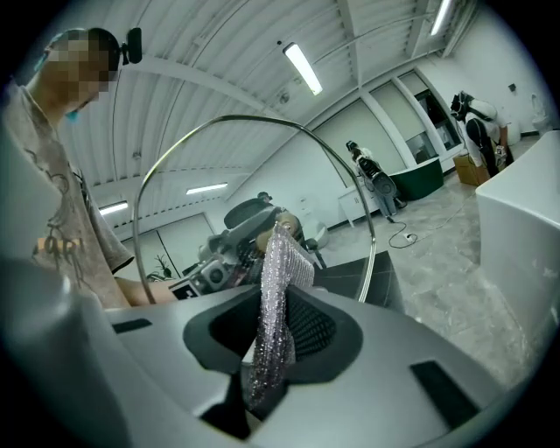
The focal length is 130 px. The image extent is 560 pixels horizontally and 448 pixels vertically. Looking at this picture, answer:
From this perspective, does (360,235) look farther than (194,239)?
No

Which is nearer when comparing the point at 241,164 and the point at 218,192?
the point at 241,164

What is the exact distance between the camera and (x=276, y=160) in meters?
3.585

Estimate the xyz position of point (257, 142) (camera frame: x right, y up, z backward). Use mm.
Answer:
(-532, 1917, -2939)

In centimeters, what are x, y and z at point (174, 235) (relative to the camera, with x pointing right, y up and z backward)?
(-326.1, -48.3, -346.4)

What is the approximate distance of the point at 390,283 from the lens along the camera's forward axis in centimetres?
23.8

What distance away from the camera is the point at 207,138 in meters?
1.967

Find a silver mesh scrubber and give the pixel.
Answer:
(273,297)

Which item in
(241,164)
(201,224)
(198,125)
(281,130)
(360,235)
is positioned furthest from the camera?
(201,224)

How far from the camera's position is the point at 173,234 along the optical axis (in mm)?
3457

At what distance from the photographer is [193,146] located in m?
1.929

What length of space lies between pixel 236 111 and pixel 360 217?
3182 millimetres

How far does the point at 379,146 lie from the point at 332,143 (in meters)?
1.110

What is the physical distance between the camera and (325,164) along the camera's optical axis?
3030mm

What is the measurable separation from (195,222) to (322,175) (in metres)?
4.245

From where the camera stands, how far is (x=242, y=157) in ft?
10.633

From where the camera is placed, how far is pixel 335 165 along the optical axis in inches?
116.25

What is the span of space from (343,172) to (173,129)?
11.283 ft
